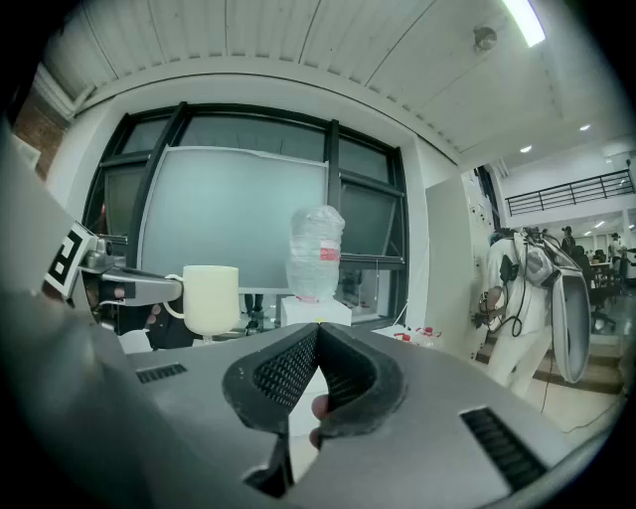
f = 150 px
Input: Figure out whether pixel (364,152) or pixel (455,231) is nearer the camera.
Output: pixel (455,231)
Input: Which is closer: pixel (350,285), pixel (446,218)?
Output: pixel (446,218)
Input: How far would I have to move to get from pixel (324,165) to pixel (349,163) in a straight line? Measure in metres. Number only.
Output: 0.40
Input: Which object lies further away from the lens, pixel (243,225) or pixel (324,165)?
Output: pixel (324,165)
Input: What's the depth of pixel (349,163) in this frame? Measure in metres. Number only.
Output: 1.61
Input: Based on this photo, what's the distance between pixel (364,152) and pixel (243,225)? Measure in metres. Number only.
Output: 1.68
